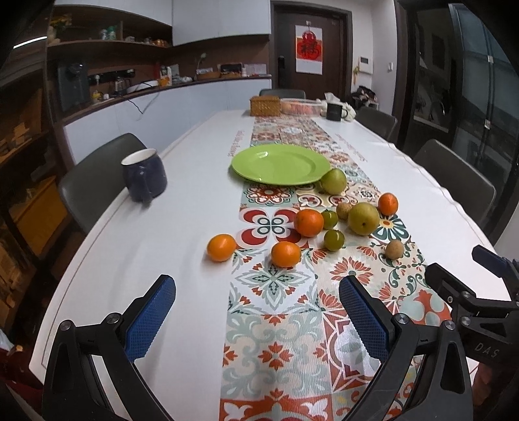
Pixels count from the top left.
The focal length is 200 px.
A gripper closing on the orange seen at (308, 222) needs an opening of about 0.040 meters.
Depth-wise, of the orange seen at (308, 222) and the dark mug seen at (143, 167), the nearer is the orange.
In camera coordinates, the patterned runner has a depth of 0.151 meters.
